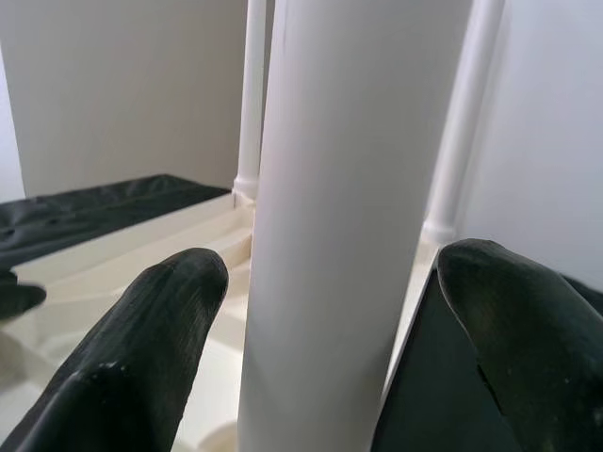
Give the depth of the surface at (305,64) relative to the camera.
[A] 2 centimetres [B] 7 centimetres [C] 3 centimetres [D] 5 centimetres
B
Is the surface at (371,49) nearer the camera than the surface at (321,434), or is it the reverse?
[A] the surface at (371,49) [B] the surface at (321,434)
A
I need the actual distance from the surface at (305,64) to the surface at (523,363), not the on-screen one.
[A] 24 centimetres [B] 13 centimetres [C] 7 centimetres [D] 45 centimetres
C
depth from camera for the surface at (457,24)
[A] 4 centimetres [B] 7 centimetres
B
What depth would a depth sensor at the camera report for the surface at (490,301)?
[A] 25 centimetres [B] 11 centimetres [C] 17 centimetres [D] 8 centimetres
D
